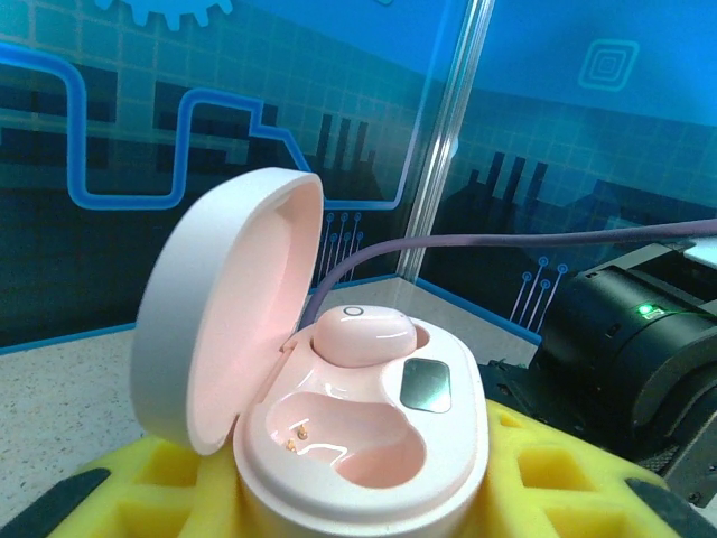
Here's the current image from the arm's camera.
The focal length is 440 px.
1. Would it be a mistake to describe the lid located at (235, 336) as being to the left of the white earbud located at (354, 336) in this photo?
no
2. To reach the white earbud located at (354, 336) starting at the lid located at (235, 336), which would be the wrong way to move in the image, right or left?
left
